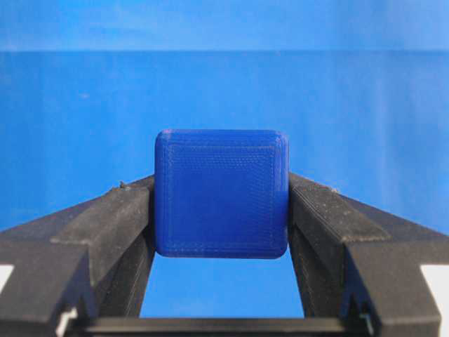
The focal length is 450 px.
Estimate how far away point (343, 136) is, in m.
0.378
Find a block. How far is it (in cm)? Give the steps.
Position in the image: (222, 179)
Endpoints: (154, 192), (287, 194)
Size in pixels = √((287 - 154)² + (194 - 192)²) = 133 px
Physical size ≈ 4.1 cm
Depth = focal length · physical size / size in pixels = 450 · 4.1 / 133 = 13.9 cm
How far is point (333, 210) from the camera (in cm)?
11.4
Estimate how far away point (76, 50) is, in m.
0.377
